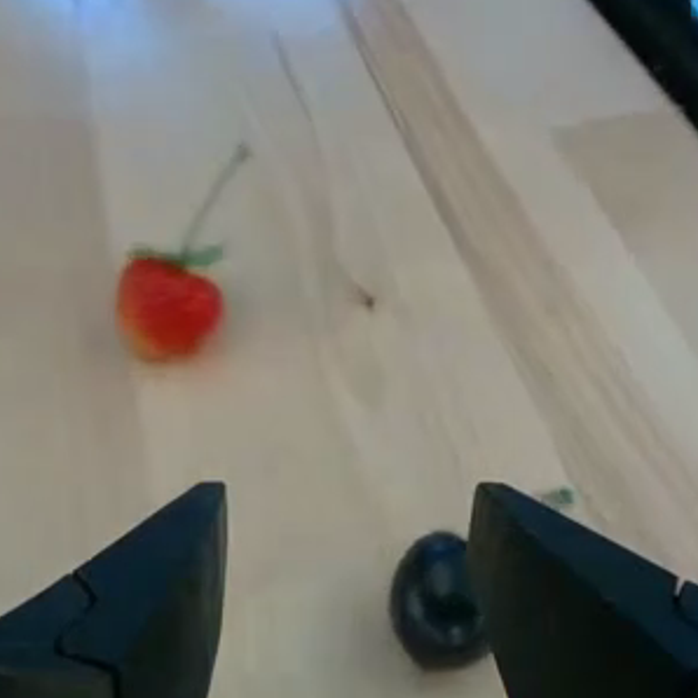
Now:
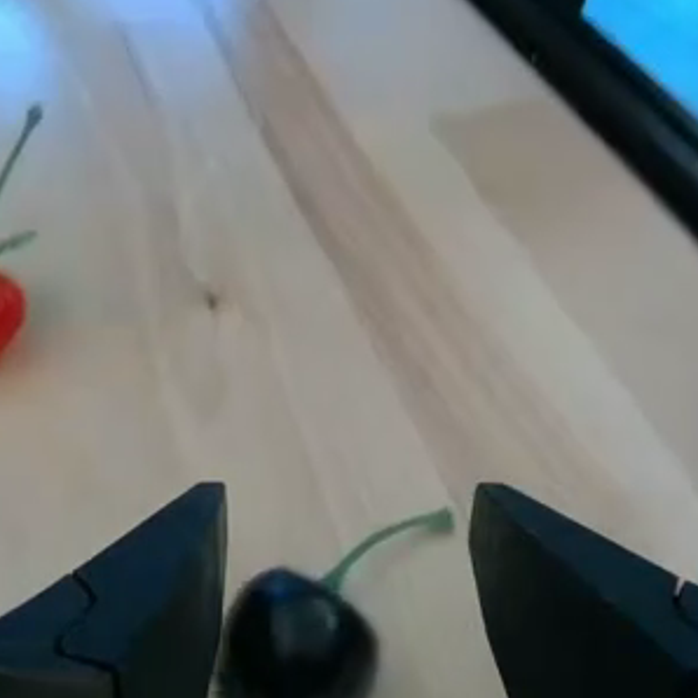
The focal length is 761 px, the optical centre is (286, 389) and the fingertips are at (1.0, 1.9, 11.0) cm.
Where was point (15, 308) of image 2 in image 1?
[215, 308]
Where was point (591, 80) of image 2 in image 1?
out of view
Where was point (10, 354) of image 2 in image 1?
[211, 346]
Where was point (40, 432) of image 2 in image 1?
[237, 412]
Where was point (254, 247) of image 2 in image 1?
[400, 252]
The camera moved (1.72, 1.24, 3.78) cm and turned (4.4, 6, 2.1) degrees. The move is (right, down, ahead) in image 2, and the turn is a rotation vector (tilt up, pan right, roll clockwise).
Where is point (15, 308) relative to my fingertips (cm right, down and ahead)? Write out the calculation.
Match in image 1: (215, 308)
Lens distortion: small
Without the rotation = (215, 308) rotated by (-4.4, -6, -2.1) degrees = (132, 370)
Shift in x = 132 - 15 = 117 px
Pixels from centre = 132 - 286 = -154 px
Depth = (focal length · move right - pixels from centre · move ahead) / shift = (761 · 1.72 - (-154) · 3.78) / 117 = (1308.92 - (-582.12)) / 117 = 1891.04 / 117 = 16.2 cm
Right of the camera = (x - centre x) · depth / focal length = (15 - 286) · 16.2 / 761 = -5.8 cm
Down from the camera = (y - centre y) · depth / focal length = (308 - 389) · 16.2 / 761 = -1.7 cm
From the fingertips = (right, down, depth) - fingertips = (-5.8, -1.7, 16.2) - (1.0, 1.9, 11.0) = (-6.8, -3.6, 5.2) cm
Would closing now pinch that exact spot? no
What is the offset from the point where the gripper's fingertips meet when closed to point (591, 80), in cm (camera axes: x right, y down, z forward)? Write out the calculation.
Match in image 1: out of view, so can't triangulate
Depth by eye ≈ 23.0 cm
Right of the camera = (x - centre x) · depth / focal length = (591 - 286) · 23.0 / 761 = 9.2 cm
Down from the camera = (y - centre y) · depth / focal length = (80 - 389) · 23.0 / 761 = -9.3 cm
From the fingertips = (right, down, depth) - fingertips = (9.2, -9.3, 23.0) - (1.0, 1.9, 11.0) = (8.2, -11.2, 12.0) cm
Would closing now pinch that exact spot? no
